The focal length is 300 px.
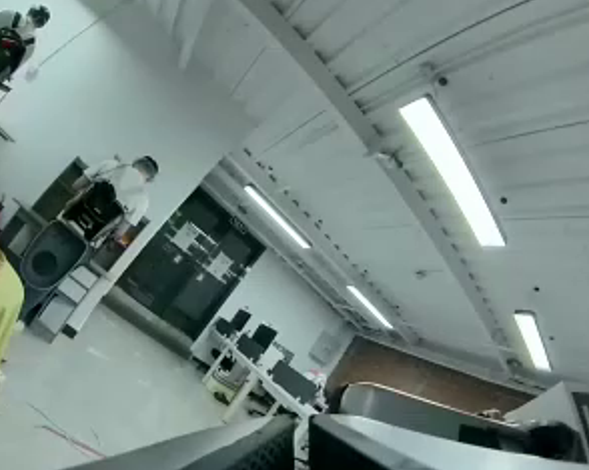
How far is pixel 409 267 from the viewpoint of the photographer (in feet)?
11.586

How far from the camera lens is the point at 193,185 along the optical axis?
279.8 centimetres

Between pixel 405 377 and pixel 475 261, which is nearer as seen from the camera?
pixel 475 261

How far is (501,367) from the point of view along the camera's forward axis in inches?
140.53

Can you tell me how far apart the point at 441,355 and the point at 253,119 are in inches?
178.26

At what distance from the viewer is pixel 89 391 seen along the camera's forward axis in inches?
64.53

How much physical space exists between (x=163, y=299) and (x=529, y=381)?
5.605m

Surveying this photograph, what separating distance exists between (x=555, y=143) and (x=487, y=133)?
414 mm

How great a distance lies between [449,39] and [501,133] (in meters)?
0.645

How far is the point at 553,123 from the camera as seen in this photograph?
53.40 inches

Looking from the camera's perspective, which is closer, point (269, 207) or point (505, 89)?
point (505, 89)

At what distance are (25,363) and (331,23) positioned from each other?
280.4 centimetres

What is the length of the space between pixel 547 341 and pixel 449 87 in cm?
307.8

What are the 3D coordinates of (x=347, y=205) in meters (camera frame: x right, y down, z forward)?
(0.590, -0.341, 3.368)

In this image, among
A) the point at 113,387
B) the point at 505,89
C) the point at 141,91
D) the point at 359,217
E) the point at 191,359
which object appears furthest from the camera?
the point at 191,359

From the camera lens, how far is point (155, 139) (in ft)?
8.610

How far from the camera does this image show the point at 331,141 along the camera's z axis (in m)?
2.699

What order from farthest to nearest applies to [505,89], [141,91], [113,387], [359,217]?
1. [359,217]
2. [141,91]
3. [113,387]
4. [505,89]

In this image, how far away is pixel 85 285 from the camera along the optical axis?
76.64 inches

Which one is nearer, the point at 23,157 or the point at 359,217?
the point at 23,157

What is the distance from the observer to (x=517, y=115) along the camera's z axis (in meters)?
1.481

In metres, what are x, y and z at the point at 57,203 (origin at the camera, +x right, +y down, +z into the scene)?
(-1.908, -0.306, 2.106)

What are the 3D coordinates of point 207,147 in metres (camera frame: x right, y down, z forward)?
(-0.840, -0.867, 2.878)
